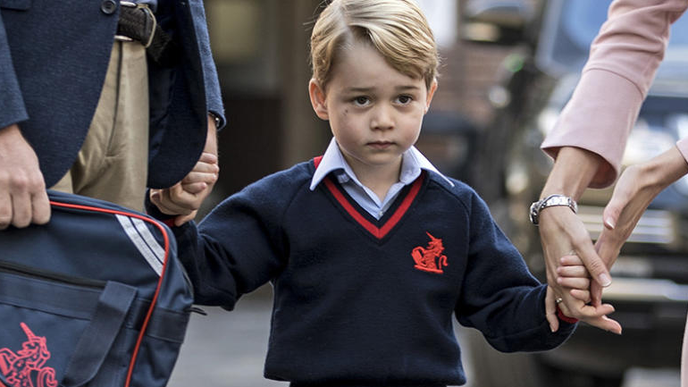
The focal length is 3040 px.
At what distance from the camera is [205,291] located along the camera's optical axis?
5.58 meters

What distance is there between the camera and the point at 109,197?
5.94 m

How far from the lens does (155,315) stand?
509cm

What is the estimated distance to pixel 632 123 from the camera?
19.8 feet

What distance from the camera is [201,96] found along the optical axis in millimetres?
5982

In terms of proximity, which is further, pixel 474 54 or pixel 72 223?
pixel 474 54

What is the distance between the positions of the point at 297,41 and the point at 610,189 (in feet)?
54.2

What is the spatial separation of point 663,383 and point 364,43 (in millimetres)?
11008

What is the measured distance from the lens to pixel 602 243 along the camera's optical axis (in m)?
5.71

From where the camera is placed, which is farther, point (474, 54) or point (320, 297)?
point (474, 54)

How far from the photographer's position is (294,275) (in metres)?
5.66

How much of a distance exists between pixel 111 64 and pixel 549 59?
6.03 metres

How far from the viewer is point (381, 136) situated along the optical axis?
5570 mm

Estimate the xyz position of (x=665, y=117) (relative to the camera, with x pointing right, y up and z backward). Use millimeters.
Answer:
(1120, 265, -10592)

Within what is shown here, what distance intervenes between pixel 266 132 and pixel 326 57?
71.6 ft

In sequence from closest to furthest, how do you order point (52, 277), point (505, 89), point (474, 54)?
point (52, 277), point (505, 89), point (474, 54)

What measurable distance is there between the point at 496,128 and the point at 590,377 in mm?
1097

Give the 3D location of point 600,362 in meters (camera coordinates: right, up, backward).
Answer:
(0.94, -0.62, -11.09)

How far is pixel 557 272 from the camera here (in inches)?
223

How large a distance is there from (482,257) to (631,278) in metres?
4.66

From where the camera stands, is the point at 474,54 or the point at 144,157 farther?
the point at 474,54

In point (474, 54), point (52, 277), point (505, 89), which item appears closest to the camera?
point (52, 277)

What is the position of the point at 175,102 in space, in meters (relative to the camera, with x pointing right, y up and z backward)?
(-0.34, 0.19, -6.18)
